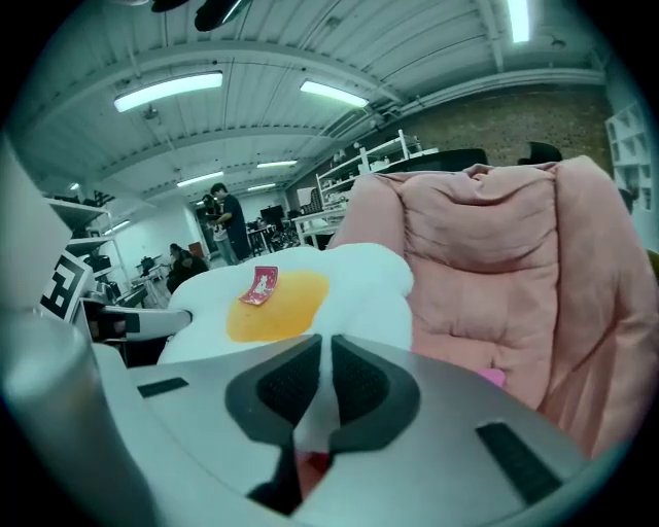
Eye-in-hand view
The spot at (197, 246) lies at roughly 4.3 meters from the camera.
Looking through the camera, the spot at (453, 254) is about 0.3 meters away.
The nearer to the camera, of the spot at (286, 124) and the spot at (399, 138), is the spot at (399, 138).
The camera is separated from the spot at (422, 282) by 0.3 meters.
